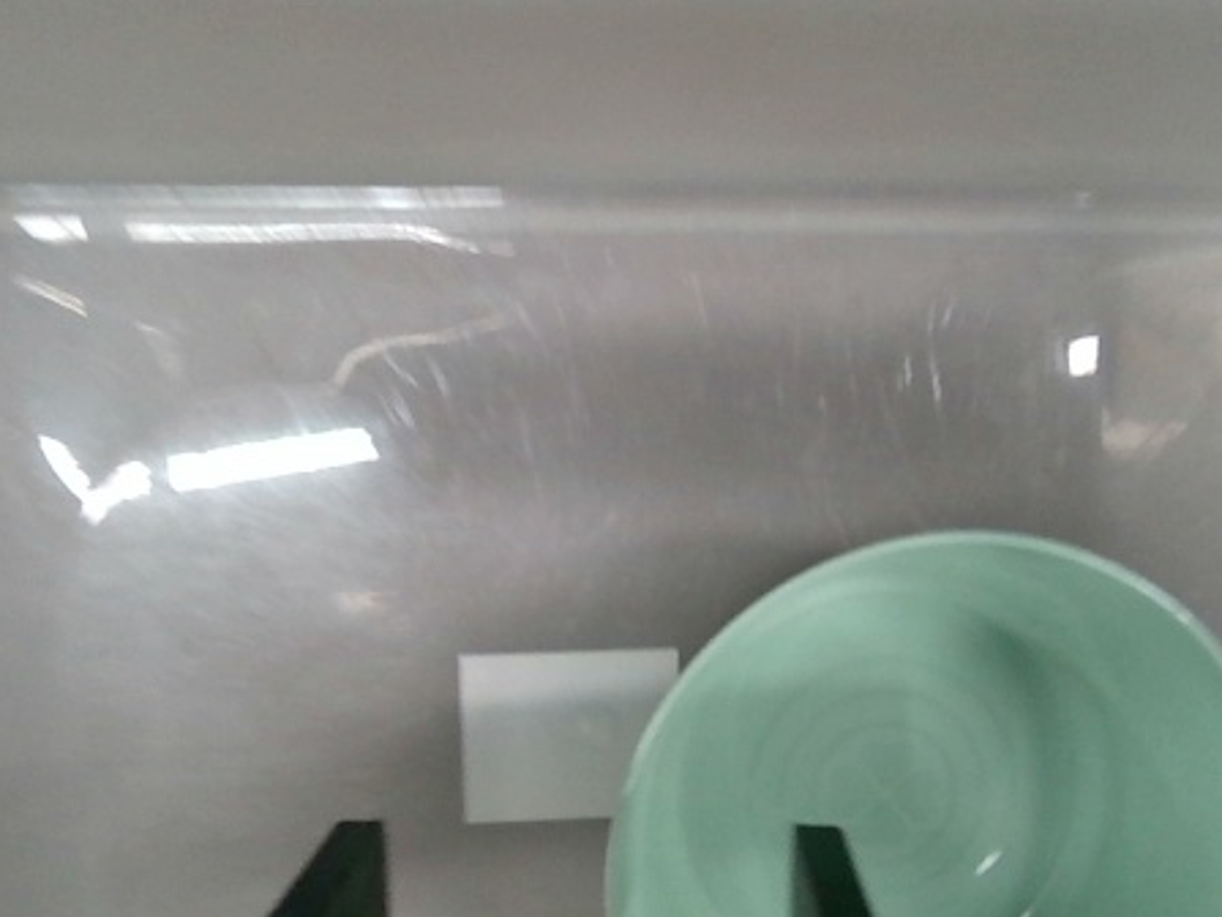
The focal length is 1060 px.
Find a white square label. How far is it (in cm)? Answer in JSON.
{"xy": [563, 732], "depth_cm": 21.9}
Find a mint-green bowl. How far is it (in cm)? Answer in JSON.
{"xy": [972, 803], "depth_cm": 22.7}
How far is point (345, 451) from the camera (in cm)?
21.0
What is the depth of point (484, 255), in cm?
20.8
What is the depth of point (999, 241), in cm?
21.6
